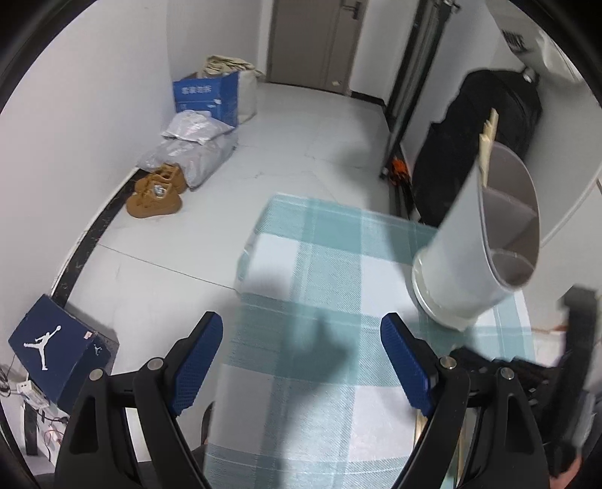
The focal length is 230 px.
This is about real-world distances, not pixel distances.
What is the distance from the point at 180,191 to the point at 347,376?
922mm

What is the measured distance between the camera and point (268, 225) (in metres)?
0.272

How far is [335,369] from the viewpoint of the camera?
190 mm

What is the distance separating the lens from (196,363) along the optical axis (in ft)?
0.258

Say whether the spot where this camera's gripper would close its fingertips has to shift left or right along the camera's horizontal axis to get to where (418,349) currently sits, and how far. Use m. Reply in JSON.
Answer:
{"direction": "right", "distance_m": 0.047}

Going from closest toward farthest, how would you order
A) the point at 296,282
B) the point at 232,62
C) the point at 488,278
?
the point at 488,278 < the point at 296,282 < the point at 232,62

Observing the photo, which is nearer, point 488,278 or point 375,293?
point 488,278

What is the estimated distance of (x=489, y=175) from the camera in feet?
0.506

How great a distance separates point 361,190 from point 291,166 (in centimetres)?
34.9

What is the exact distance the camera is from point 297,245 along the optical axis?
26.1cm

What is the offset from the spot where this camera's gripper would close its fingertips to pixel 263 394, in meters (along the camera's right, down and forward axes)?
(-0.030, 0.080, 0.038)

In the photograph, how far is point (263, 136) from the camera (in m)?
1.200

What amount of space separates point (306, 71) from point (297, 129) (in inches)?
47.78

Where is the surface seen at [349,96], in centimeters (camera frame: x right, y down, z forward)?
(50.8, -167.1, 195.4)

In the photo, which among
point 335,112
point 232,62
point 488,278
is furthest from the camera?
point 335,112

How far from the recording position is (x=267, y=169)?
102.2cm

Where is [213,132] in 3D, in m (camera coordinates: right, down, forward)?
(-0.407, -0.582, 0.916)

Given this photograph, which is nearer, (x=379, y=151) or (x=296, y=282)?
(x=296, y=282)

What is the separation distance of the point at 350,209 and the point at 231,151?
0.971 metres

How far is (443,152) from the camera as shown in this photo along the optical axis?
44.2cm

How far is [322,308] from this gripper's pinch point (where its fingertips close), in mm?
96

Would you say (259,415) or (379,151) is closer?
(259,415)

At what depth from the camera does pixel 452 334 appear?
0.722ft

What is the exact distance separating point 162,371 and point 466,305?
241 millimetres

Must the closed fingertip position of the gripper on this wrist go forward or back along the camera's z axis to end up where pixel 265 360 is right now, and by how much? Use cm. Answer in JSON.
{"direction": "forward", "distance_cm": 5.6}

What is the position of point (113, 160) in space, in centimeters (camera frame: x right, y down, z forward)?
(-77.4, -39.9, 66.6)

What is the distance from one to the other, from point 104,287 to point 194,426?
553mm
